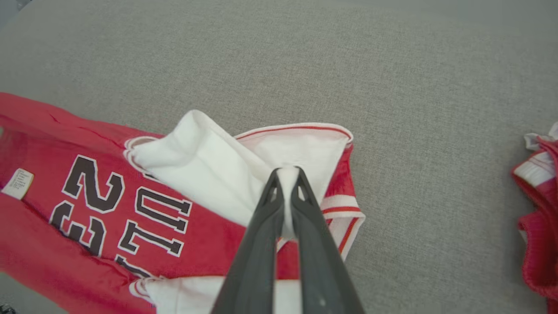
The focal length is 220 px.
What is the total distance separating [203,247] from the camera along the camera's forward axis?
7.29 inches

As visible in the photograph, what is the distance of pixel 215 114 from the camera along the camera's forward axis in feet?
0.74

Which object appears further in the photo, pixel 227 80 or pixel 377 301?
pixel 227 80

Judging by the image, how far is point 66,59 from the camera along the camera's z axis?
292mm

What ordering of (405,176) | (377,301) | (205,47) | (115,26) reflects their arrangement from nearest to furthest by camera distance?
(377,301), (405,176), (205,47), (115,26)

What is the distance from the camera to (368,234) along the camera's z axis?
0.17m

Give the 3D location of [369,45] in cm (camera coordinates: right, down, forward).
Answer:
(10.0, -12.5, 23.9)

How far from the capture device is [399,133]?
0.648 feet

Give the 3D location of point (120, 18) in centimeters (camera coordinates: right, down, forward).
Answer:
(-23.9, -20.8, 31.0)

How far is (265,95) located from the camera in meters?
0.23

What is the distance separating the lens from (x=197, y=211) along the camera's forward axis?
19.4 cm

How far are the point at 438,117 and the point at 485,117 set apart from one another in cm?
4.5

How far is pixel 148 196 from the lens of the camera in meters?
0.21

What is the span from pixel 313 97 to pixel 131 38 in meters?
0.27

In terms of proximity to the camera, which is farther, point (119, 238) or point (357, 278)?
point (119, 238)

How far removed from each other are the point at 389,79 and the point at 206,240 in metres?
0.24

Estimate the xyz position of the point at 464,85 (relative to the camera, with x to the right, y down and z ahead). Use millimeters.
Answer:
(185, -72, 210)

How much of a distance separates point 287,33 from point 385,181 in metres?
0.20

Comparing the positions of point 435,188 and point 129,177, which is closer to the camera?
point 435,188

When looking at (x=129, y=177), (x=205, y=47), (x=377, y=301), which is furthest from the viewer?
(x=205, y=47)

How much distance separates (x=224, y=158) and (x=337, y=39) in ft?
0.70

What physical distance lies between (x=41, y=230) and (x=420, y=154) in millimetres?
375

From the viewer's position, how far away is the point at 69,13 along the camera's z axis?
341 mm
